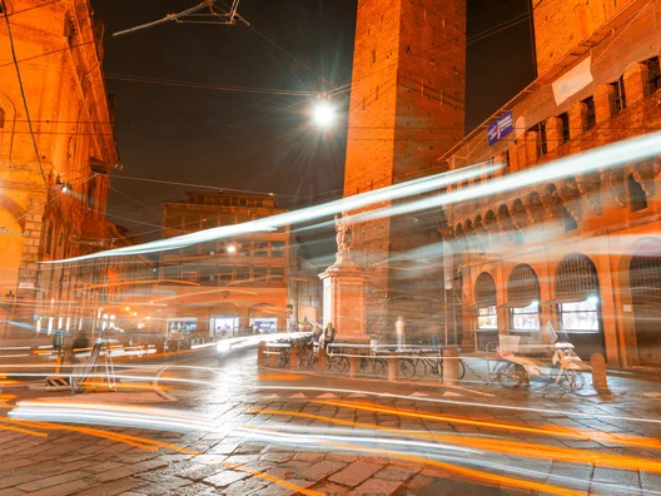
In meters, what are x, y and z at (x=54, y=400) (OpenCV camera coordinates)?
(-4.75, 2.62, 7.52)

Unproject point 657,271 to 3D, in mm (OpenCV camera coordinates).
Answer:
(9811, 693, 12937)

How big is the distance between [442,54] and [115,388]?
2921 cm

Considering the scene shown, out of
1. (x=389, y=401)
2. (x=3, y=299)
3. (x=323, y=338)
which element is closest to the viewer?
(x=389, y=401)

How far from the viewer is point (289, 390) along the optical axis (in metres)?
8.40

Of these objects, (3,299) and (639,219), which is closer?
(639,219)

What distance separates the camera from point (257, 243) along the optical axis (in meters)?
44.9

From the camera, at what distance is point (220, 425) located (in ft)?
18.1

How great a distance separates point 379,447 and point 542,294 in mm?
14435

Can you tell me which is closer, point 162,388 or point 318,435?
point 318,435

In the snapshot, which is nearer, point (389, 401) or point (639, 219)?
point (389, 401)

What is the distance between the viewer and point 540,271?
1699 cm

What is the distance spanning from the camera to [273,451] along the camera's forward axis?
4357mm

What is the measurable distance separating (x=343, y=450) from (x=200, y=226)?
46.5 meters

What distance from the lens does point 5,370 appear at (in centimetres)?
1201

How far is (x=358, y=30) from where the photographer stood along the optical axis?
32.1 m

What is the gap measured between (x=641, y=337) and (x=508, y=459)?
12249 millimetres

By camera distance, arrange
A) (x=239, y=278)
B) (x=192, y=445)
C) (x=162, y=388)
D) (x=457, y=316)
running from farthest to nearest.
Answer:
(x=239, y=278) → (x=457, y=316) → (x=162, y=388) → (x=192, y=445)

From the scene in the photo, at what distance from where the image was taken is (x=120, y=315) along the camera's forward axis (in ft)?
132

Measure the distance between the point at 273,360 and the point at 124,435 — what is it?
8611 millimetres

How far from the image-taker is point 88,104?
25.6m

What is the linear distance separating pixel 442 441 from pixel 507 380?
18.3 feet

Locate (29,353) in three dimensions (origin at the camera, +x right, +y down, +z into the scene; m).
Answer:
(-8.65, 3.04, 12.57)
